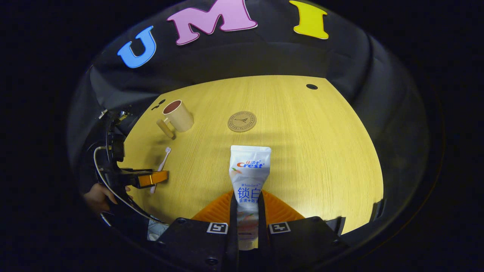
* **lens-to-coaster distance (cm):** 38.2
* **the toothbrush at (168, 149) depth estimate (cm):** 35.1
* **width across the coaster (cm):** 9.2
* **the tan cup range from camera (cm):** 34.9
